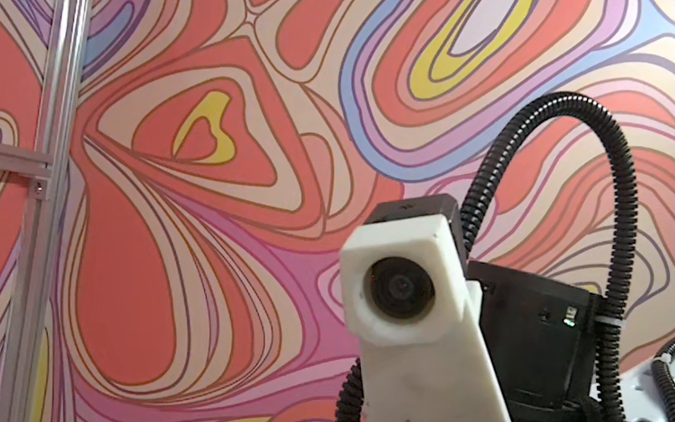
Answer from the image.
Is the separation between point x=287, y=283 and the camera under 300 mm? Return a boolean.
false
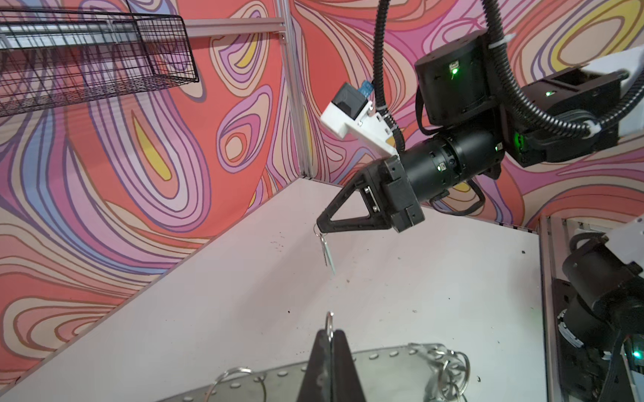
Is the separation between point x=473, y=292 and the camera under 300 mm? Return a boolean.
false
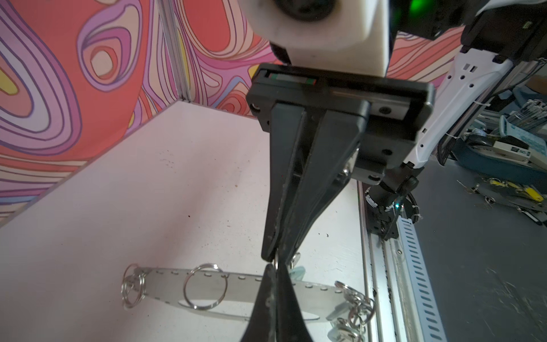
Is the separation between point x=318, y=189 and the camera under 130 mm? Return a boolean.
true
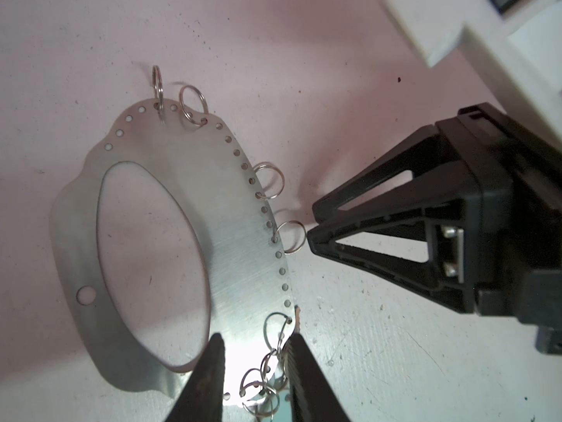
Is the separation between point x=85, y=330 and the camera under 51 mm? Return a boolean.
false
